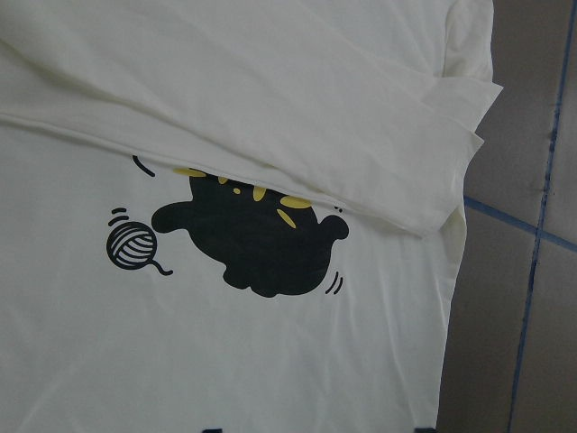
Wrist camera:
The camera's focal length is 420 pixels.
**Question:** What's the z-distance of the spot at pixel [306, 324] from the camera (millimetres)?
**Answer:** 346mm

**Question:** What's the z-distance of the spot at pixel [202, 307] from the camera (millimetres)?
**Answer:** 300mm

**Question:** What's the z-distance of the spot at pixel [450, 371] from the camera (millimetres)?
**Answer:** 450mm

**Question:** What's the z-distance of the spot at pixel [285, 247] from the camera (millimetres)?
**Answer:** 335mm

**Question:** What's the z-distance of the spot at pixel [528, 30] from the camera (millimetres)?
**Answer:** 517mm

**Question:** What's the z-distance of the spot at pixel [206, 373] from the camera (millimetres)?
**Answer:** 302mm

